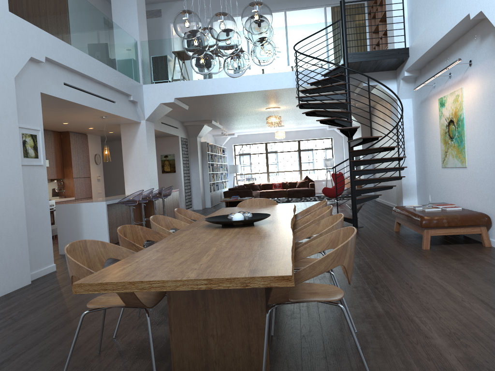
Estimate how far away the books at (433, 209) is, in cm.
646.5
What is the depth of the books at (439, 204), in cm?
705.1
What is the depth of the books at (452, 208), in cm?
640.7
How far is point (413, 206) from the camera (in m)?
7.042
